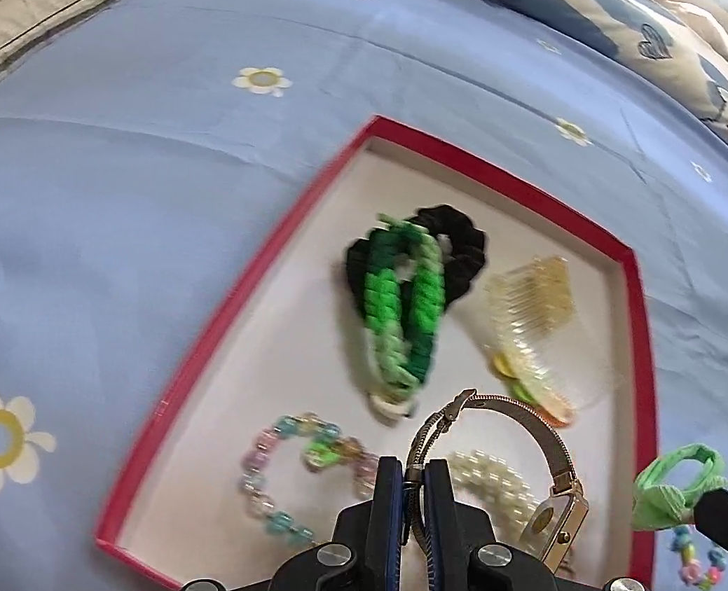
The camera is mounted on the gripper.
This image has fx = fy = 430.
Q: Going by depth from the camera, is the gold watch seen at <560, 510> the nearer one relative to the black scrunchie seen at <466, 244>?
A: yes
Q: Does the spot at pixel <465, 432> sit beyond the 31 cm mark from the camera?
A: no
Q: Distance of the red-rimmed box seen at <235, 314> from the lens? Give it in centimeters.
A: roughly 17.3 cm
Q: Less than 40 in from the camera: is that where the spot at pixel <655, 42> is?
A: yes
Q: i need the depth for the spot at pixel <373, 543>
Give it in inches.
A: roughly 3.0 in
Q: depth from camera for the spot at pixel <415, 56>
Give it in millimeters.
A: roughly 406 mm
